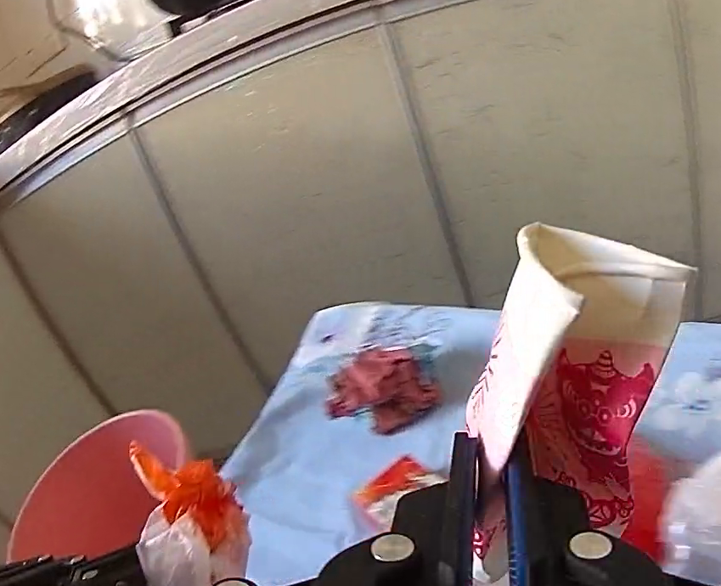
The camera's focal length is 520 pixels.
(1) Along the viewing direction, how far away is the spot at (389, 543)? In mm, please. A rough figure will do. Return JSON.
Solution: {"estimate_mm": 82}
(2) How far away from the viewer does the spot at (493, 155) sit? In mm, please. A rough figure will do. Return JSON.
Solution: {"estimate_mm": 695}
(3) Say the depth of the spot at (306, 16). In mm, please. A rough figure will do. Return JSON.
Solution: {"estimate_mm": 607}
